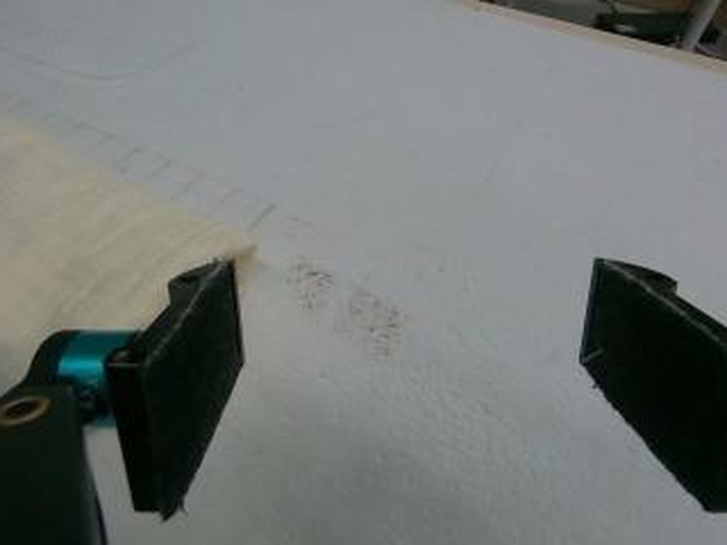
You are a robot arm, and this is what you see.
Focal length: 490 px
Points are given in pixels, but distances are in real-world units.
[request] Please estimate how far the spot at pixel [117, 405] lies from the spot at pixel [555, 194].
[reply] Somewhere around 0.21 m.
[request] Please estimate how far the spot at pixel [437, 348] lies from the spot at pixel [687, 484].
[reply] Somewhere around 0.10 m.
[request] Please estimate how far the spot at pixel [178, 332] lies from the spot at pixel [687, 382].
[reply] Somewhere around 0.08 m.
